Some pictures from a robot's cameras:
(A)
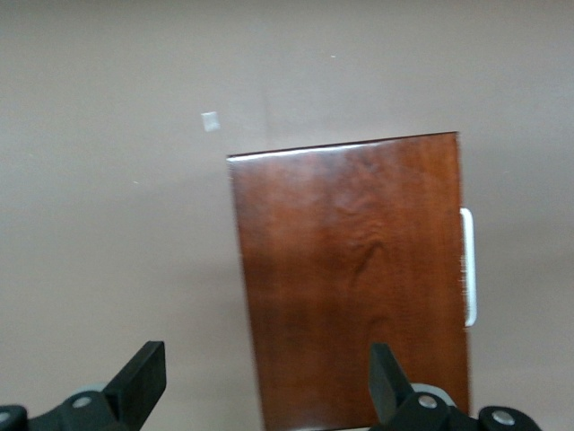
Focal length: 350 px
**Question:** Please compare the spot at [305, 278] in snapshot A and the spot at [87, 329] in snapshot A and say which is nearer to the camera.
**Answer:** the spot at [305, 278] in snapshot A

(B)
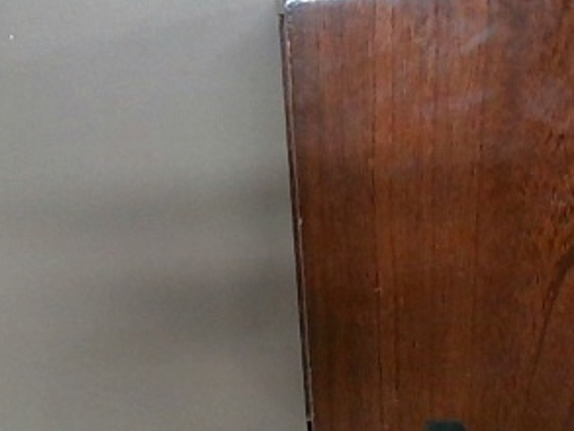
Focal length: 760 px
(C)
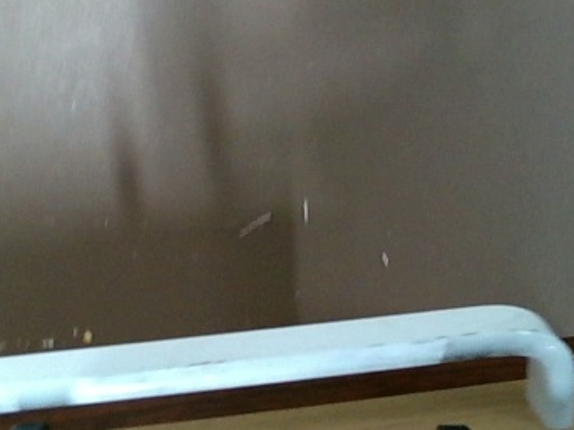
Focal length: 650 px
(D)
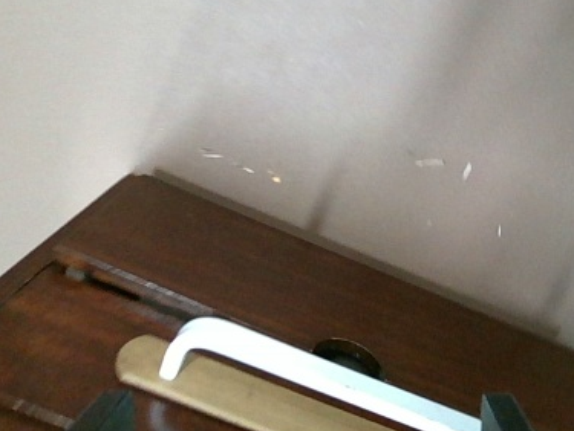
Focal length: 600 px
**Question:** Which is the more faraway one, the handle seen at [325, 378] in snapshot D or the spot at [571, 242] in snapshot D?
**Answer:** the spot at [571, 242] in snapshot D

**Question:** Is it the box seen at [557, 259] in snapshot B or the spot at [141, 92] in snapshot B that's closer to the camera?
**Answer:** the box seen at [557, 259] in snapshot B

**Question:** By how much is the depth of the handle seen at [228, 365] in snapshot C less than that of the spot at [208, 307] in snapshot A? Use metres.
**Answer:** 0.458 metres

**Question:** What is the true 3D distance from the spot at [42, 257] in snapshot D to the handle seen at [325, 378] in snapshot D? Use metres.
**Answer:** 0.157 metres

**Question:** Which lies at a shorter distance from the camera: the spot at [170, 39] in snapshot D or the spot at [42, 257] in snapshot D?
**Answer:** the spot at [42, 257] in snapshot D

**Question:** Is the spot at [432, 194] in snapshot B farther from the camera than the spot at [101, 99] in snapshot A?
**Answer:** no

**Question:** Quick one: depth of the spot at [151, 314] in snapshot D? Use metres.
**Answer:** 0.299 metres

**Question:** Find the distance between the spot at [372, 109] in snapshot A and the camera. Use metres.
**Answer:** 0.578 metres

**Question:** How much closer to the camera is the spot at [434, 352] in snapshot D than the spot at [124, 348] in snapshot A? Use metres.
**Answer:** 0.290 metres

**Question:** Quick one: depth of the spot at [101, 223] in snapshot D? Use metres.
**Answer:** 0.341 metres

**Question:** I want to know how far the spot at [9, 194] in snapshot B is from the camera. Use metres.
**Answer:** 0.580 metres

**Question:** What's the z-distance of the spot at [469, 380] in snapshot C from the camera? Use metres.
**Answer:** 0.204 metres

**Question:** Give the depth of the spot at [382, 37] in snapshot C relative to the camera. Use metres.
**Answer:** 0.273 metres

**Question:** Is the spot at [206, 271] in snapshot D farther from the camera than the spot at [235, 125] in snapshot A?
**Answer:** no

